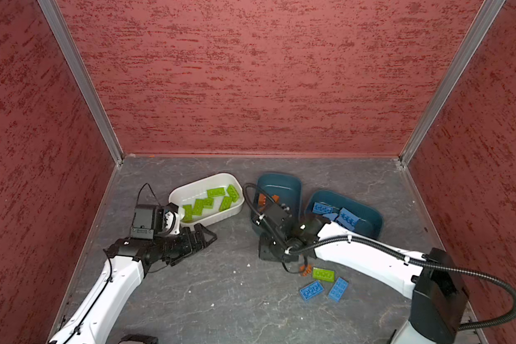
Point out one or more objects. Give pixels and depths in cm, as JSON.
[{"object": "blue lego", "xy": [339, 288], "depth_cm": 87.5}]
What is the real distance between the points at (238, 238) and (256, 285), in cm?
17.1
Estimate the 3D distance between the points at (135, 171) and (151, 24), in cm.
54.9
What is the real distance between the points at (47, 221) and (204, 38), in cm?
69.5
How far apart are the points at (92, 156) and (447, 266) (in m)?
1.096
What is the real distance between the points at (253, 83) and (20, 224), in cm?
78.0
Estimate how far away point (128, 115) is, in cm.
112.7
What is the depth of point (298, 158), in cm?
125.2
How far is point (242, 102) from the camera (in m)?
1.082
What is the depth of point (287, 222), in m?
0.650
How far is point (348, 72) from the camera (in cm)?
98.8
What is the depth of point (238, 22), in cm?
86.2
